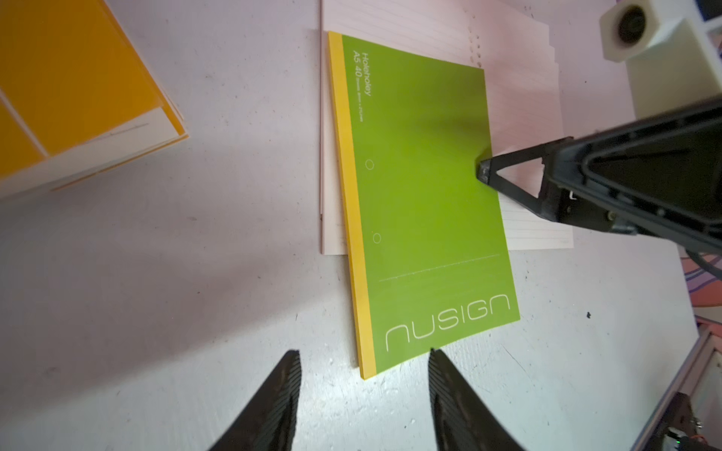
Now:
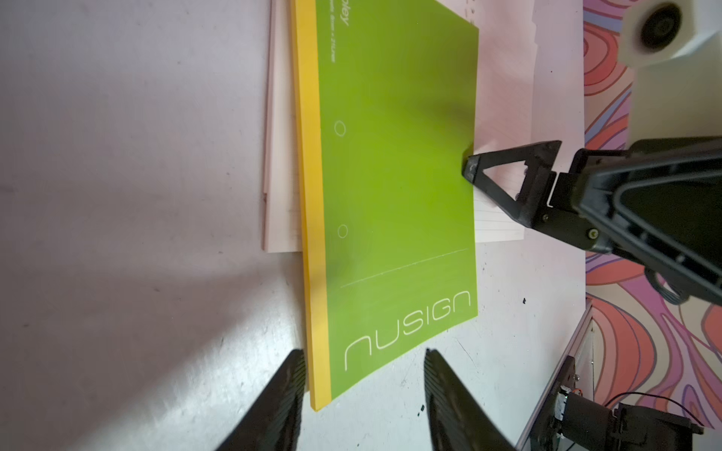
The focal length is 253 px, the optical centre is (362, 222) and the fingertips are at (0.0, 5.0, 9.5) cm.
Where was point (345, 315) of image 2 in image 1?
[383, 304]
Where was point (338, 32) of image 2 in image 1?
[364, 102]
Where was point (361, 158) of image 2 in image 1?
[387, 182]
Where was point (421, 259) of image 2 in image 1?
[450, 262]
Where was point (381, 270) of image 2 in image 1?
[412, 270]
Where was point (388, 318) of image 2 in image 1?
[422, 312]
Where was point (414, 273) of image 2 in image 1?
[444, 274]
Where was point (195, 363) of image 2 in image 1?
[280, 329]
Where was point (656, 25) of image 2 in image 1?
[628, 24]
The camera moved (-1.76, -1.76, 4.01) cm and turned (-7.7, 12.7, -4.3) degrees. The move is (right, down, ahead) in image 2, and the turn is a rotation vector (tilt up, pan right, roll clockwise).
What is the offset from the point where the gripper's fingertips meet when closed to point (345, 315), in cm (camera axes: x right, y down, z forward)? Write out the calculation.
In image 1: (383, 304)
Lens distortion: small
With the camera's turn undone = (383, 304) rotated by (7.7, -12.7, 4.3) degrees = (322, 267)
Shift in y = 267 − 315 = -48 px
Pixels from centre = 267 − 222 = 45 px
Depth = (focal length × move down − pixels from centre × move ahead) ÷ shift = (253 × (-1.76) − 45 × 4.01) ÷ (-48) = (-445.28 − 180.45) ÷ (-48) = -625.73 ÷ (-48) = 13.0 cm
Right of the camera ≈ -0.9 cm
Down from the camera ≈ 4.5 cm
Offset = (right, down, depth) − fingertips = (-0.9, 4.5, 13.0) − (0.0, 5.0, 9.5) = (-0.9, -0.5, 3.5) cm
Would closing now pinch that exact spot? no
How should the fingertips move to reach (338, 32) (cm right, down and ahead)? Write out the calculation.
In image 1: (364, 102)
Lens distortion: small
With the camera's turn undone = (364, 102) rotated by (7.7, -12.7, 4.3) degrees = (316, 52)
Shift in x = 316 − 338 = -22 px
Pixels from centre = 316 − 362 = -46 px
Depth = (focal length × move right − pixels from centre × move ahead) ÷ shift = (253 × (-1.76) − (-46) × 4.01) ÷ (-22) = (-445.28 − (-184.46)) ÷ (-22) = -260.82 ÷ (-22) = 11.9 cm
Right of the camera ≈ -1.1 cm
Down from the camera ≈ -8.4 cm
Offset = (right, down, depth) − fingertips = (-1.1, -8.4, 11.9) − (0.0, 5.0, 9.5) = (-1.1, -13.4, 2.4) cm
Would closing now pinch that exact spot? no
